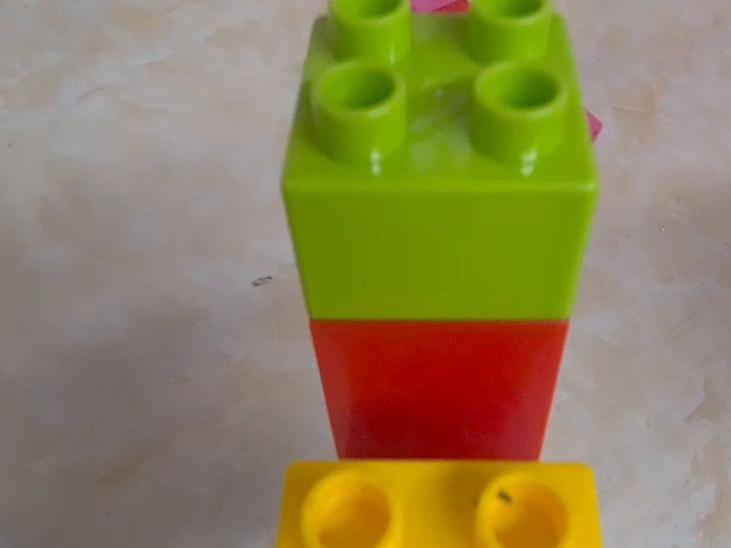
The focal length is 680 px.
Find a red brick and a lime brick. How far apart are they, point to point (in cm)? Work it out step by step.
Red brick: pixel (438, 394), depth ≈ 8.7 cm
Lime brick: pixel (438, 194), depth ≈ 6.5 cm
Difference across the image ≈ 1.9 cm
Depth difference = 8.7 − 6.5 = 2.2 cm
Total distance = √(difference across the image² + depth difference²) = √(1.9² + 2.2²) = 2.9 cm
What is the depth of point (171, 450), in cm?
22.4
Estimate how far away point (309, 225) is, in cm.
6.9
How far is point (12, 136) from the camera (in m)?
0.266
